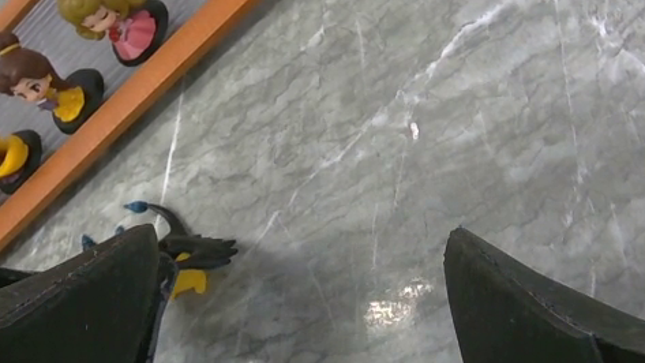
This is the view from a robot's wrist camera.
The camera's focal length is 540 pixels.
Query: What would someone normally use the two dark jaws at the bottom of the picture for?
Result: Gripping and picking things up
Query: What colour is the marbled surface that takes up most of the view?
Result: Grey
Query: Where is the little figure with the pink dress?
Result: In the wooden-edged tray, at the top left
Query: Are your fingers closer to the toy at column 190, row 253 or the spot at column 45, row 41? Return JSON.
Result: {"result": "toy"}
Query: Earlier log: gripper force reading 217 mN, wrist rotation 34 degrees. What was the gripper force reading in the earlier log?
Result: The gripper force reading was 217 mN.
